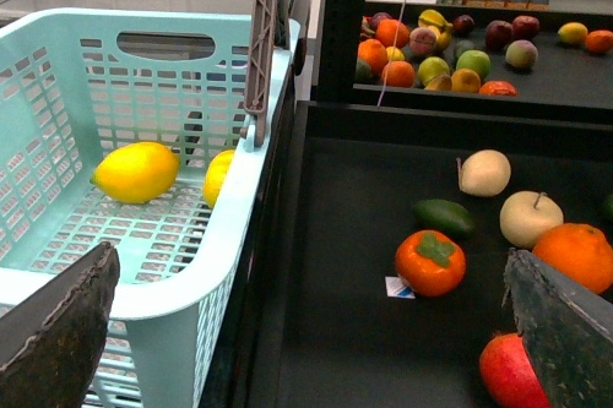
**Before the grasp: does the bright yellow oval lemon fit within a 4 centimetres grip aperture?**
no

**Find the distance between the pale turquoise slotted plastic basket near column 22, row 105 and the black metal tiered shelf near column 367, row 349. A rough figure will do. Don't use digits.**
forty-six centimetres

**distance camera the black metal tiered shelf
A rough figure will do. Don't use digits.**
fifty-seven centimetres

